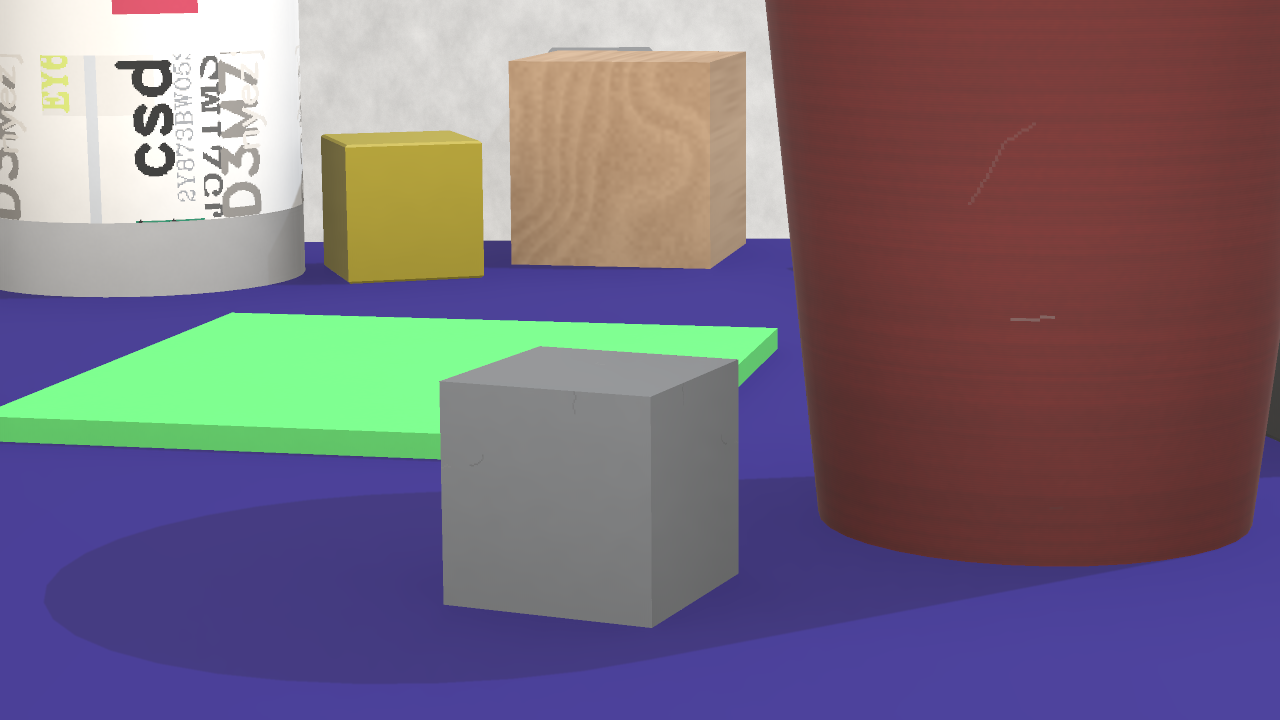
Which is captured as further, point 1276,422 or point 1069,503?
point 1276,422

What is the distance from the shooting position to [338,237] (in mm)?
551

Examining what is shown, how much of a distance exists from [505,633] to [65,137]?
0.273m

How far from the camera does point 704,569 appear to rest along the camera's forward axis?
11.54 inches

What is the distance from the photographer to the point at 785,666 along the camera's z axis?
0.266 meters

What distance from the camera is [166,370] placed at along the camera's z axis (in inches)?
16.51

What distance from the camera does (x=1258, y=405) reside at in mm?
314

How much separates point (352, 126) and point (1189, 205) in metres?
3.301

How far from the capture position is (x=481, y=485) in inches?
11.25

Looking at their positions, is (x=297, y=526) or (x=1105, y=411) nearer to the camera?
(x=1105, y=411)

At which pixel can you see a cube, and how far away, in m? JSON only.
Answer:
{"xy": [627, 158], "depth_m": 0.562}

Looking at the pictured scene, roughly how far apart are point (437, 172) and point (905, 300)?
253 millimetres

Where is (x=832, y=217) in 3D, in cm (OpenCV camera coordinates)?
(2.3, -1.7, 30.9)

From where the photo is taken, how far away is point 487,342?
17.50 inches

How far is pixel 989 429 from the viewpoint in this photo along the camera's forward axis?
0.302 metres

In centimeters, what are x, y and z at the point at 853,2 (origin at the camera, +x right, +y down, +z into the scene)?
(2.4, -4.1, 29.8)

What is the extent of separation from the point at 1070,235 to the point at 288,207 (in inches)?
11.07
